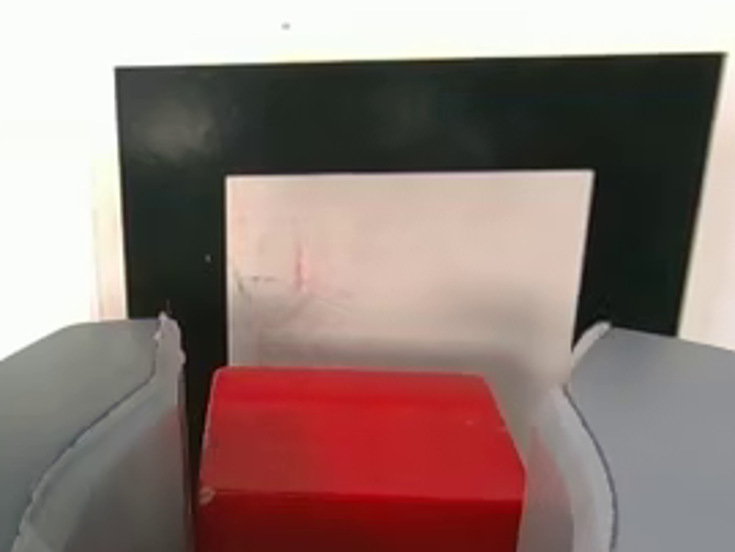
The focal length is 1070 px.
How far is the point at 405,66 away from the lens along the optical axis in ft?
0.601

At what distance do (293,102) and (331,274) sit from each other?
30 mm

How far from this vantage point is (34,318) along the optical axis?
0.188 metres

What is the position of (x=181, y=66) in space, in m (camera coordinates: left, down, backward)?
(0.031, -0.034, -0.179)

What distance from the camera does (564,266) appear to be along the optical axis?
0.641 ft

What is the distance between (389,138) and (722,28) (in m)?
0.054

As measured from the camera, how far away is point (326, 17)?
17.9 centimetres

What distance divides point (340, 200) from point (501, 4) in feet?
0.129

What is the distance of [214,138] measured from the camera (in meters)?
0.183

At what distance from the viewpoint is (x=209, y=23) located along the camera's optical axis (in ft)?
0.583

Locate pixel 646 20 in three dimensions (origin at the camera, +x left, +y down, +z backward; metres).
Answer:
(-0.042, -0.039, -0.185)

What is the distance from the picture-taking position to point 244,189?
0.186 m

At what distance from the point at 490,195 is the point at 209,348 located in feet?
0.182

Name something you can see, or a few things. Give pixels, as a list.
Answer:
- small solid red cube (362, 547)

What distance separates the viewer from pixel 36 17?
17.4cm
